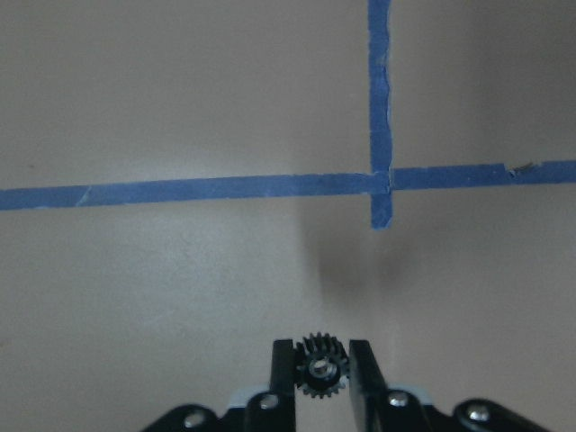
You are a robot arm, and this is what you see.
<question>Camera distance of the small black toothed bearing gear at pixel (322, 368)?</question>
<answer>15.7 centimeters</answer>
